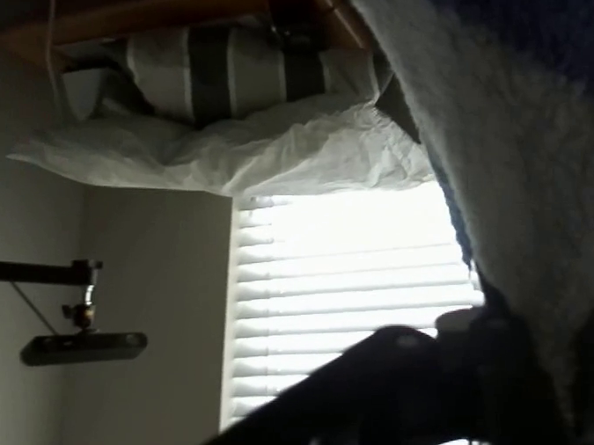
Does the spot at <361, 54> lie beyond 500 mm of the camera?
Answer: Yes.
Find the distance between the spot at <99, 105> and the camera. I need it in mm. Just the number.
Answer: 1323
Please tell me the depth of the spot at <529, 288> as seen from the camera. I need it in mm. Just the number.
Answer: 121
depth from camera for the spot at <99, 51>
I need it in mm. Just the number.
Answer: 1262
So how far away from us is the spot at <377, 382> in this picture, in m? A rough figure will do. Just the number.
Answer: 0.11
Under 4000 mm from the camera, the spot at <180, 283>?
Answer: Yes.
